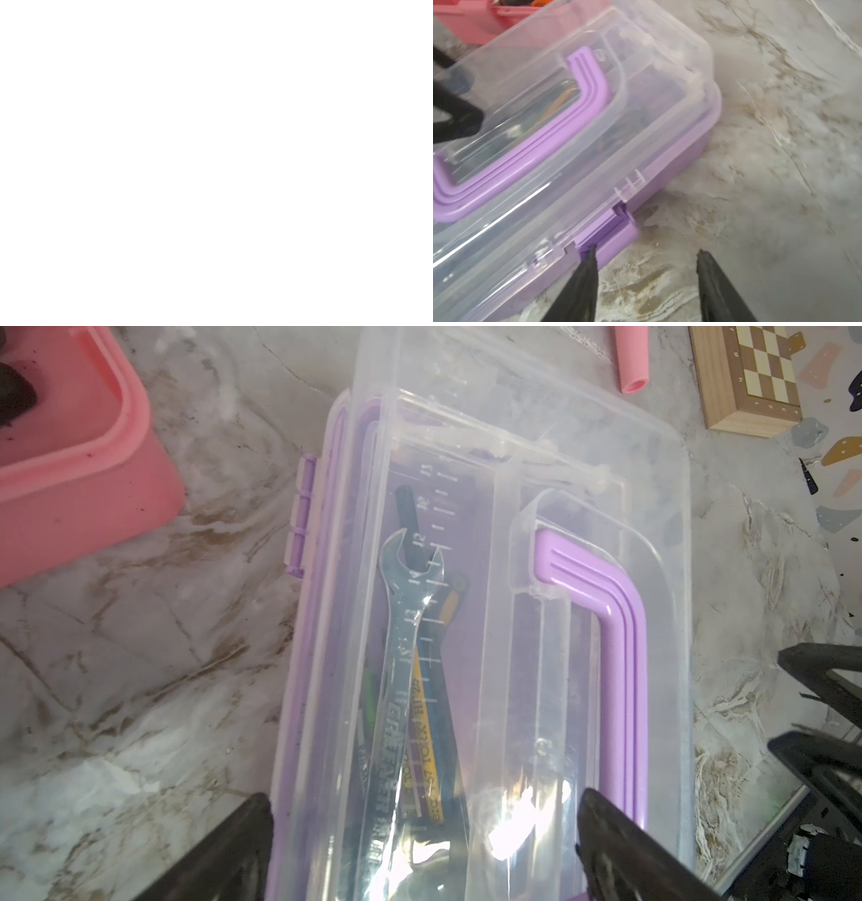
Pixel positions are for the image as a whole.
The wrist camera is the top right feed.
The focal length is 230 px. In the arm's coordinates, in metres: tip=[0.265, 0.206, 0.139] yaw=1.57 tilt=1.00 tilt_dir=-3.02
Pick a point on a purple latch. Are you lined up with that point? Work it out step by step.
Purple latch: pixel (609, 235)
Spot straight below the gripper: (675, 272)
Error right in the picture ≈ -0.036 m
Error up in the picture ≈ 0.018 m
Picture right, in the arm's axes = (cos(yaw), sin(yaw)) = (cos(1.57), sin(1.57)) = (0.001, 1.000)
Picture up, in the arm's axes = (-sin(yaw), cos(yaw)) = (-1.000, 0.001)
Move = error right × picture right + error up × picture up = -0.036 × (0.001, 1.000) + 0.018 × (-1.000, 0.001) = (-0.018, -0.036) m
Goal = tip + move = (0.265, 0.206) + (-0.018, -0.036) = (0.247, 0.170) m
Length of the move = √((-0.018)² + (-0.036)²) = 0.040 m
Lined up (within 0.02 m)? 0.040 ≥ 0.02, so no
